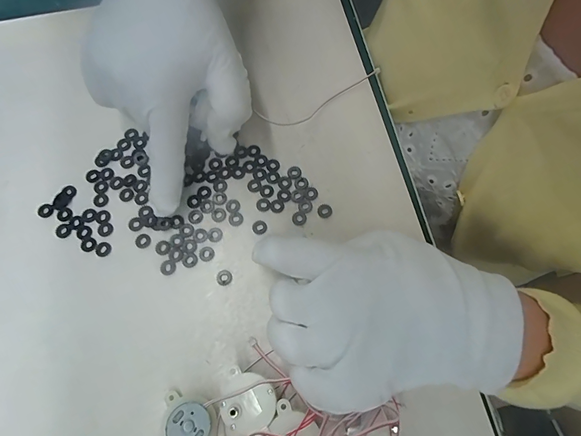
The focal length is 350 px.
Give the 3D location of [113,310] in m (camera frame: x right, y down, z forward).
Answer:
(-0.121, 0.064, 0.240)

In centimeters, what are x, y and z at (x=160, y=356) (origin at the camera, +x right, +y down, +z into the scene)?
(-8.6, 9.2, 23.2)

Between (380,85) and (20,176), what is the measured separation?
29.7cm

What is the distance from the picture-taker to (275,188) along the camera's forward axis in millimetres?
269

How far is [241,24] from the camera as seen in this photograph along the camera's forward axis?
32.3 cm

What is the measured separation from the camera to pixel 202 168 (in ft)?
0.897

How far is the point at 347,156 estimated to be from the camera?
0.276 meters

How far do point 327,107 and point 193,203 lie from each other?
0.132 metres

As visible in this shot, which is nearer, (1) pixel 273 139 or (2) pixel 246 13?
(1) pixel 273 139

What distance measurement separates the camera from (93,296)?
24.2 cm

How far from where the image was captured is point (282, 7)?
1.086 ft

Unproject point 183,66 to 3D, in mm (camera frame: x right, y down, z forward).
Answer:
(-64, -91, 210)

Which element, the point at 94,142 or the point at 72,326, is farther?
the point at 94,142

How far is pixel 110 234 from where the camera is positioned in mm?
256

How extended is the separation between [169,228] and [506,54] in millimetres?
241

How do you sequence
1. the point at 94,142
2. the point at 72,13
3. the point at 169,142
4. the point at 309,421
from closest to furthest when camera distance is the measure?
the point at 309,421 < the point at 169,142 < the point at 94,142 < the point at 72,13

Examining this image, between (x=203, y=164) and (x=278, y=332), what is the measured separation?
14.3 cm

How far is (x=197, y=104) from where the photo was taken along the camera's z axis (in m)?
0.232

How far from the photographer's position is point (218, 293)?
0.806ft

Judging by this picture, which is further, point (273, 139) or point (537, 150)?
point (273, 139)

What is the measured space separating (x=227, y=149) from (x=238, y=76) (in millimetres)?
48

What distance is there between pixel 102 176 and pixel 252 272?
0.138 meters

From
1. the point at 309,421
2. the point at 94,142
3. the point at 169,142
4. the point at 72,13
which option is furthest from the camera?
the point at 72,13
